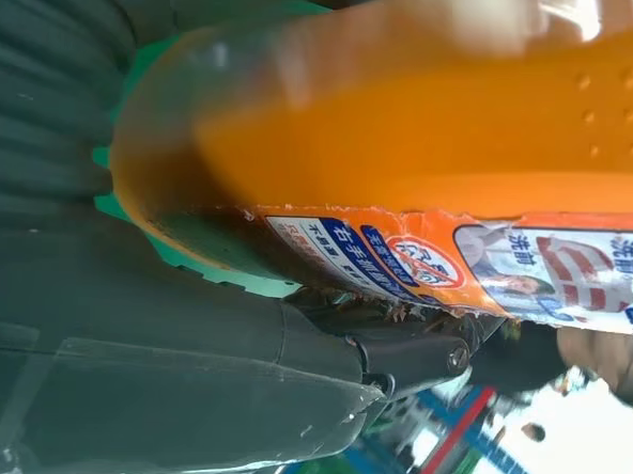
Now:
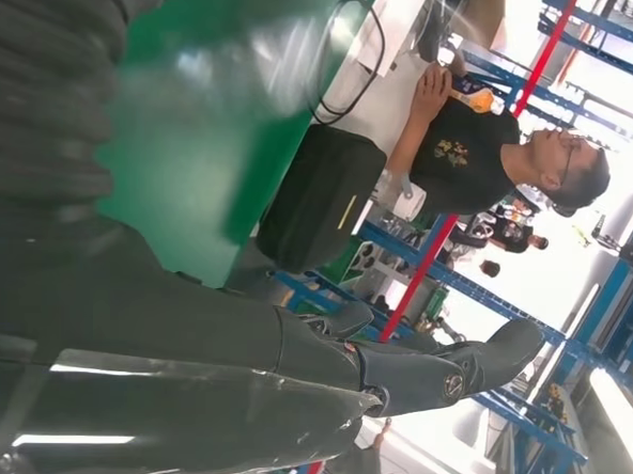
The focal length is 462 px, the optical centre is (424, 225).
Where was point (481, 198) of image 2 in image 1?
[532, 376]
